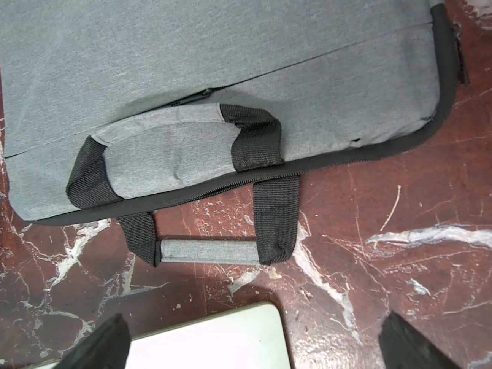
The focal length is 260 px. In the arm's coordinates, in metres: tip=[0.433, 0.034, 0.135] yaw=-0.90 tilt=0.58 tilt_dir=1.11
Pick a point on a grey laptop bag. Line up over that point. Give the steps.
Grey laptop bag: pixel (194, 77)
Where the gripper would land: (294, 256)
Offset right in the picture ≈ -0.076 m
Offset up in the picture ≈ 0.134 m
Picture right, in the arm's axes = (cos(yaw), sin(yaw)) = (cos(-0.90), sin(-0.90)) = (0.622, -0.783)
Picture up, in the arm's axes = (-sin(yaw), cos(yaw)) = (0.783, 0.622)
Move = offset right × picture right + offset up × picture up = -0.076 × (0.622, -0.783) + 0.134 × (0.783, 0.622) = (0.058, 0.143) m
Target = tip + move = (0.433, 0.034) + (0.058, 0.143) = (0.491, 0.177) m
Length of the move = √(0.058² + 0.143²) = 0.154 m
Lined up before moving (within 0.02 m)? 0.154 ≥ 0.02, so no
